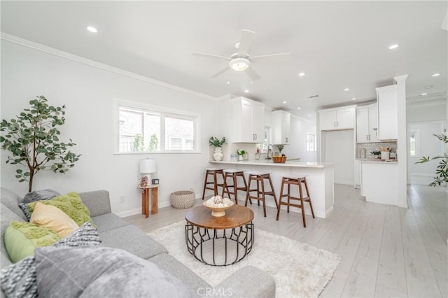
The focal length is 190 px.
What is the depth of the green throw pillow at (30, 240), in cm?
96.2
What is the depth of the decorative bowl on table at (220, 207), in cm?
218.2
